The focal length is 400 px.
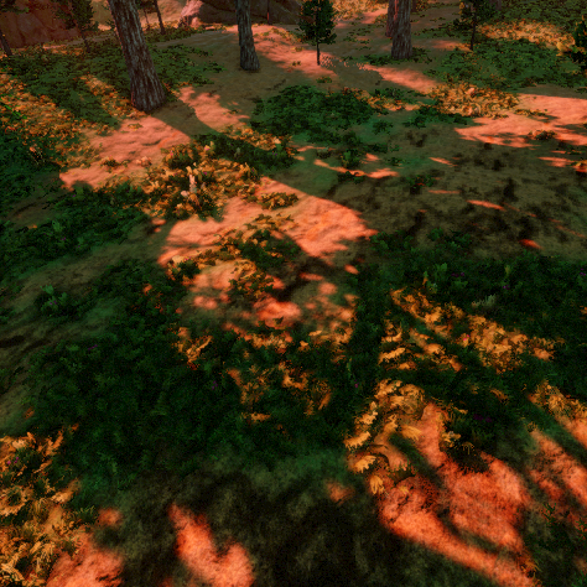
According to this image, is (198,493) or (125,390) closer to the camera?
(198,493)

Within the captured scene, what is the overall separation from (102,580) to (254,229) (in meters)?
6.54

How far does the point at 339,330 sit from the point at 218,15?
2746 centimetres

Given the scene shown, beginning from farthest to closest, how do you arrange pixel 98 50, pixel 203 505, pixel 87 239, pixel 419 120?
pixel 98 50 → pixel 419 120 → pixel 87 239 → pixel 203 505

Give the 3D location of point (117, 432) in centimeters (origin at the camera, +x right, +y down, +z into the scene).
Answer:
(-235, 183, 555)

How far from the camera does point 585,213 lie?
27.1 ft

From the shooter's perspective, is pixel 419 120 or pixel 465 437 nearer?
pixel 465 437

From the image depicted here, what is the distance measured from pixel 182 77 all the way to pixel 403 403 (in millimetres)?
17277

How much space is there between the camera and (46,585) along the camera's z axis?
4.50 meters

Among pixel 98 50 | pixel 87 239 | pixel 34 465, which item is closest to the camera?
pixel 34 465

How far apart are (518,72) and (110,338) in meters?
21.2

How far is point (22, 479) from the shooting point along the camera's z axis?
536 cm

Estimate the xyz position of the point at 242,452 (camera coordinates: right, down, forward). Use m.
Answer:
(-0.63, 1.96, 5.18)

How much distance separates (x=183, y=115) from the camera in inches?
573

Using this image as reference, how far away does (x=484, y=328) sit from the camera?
5975 mm

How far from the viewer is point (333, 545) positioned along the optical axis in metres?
4.33

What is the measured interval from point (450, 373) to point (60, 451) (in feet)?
17.5

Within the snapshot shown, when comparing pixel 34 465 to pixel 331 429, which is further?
pixel 34 465

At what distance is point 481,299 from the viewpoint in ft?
20.8

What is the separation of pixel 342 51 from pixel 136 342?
21083mm

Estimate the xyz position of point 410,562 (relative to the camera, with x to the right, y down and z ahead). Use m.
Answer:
(1.15, 2.60, 4.13)

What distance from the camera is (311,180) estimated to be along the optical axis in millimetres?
10923

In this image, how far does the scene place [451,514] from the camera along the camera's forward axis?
435 centimetres
